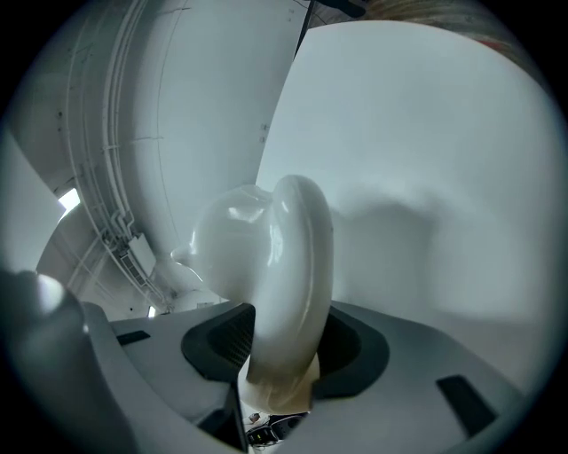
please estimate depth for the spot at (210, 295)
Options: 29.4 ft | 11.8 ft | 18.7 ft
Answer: 11.8 ft
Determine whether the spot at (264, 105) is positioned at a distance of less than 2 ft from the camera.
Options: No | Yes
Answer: No
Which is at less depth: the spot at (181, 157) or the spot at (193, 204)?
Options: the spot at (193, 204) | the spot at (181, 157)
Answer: the spot at (181, 157)
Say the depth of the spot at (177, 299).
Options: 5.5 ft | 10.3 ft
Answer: 10.3 ft
